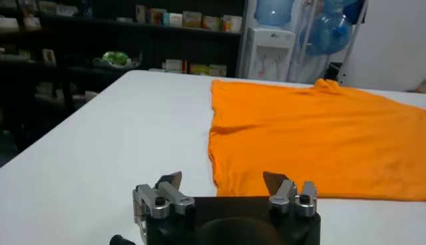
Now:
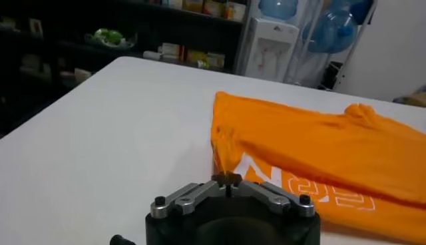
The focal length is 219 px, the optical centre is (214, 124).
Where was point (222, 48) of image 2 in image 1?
[223, 59]
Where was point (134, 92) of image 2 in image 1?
[145, 99]
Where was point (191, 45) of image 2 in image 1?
[193, 59]
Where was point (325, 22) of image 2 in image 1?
[320, 25]
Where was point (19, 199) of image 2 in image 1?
[61, 182]
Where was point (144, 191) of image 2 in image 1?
[163, 173]
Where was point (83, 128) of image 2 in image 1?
[105, 129]
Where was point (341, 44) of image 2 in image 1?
[338, 44]
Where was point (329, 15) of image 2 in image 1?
[323, 18]
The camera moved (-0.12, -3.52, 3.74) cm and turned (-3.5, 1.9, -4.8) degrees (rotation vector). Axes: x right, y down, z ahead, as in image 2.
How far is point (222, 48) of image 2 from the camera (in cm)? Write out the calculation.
In image 1: (223, 59)
Lens distortion: small
Without the rotation = (223, 59) rotated by (3.5, -1.9, 4.8) degrees = (222, 45)
Parallax in y = 45 - 48 = -3 px, too small to triangulate
Depth by eye ≈ 187.4 cm
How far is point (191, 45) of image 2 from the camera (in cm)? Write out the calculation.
In image 1: (193, 59)
Lens distortion: small
Without the rotation = (193, 59) rotated by (3.5, -1.9, 4.8) degrees = (191, 42)
Parallax in y = 42 - 45 = -3 px, too small to triangulate
Depth by eye ≈ 186.6 cm
